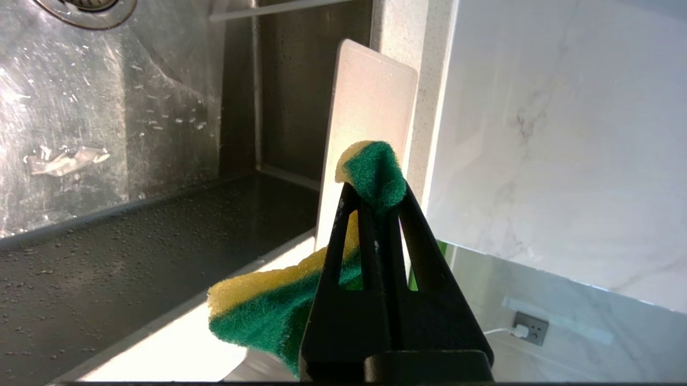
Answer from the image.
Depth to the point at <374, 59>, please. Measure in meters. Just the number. 0.465
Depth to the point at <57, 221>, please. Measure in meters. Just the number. 0.378
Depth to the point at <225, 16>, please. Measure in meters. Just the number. 0.512
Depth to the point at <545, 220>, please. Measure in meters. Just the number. 0.591
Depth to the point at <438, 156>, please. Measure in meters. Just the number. 0.655
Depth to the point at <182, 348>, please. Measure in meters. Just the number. 0.309
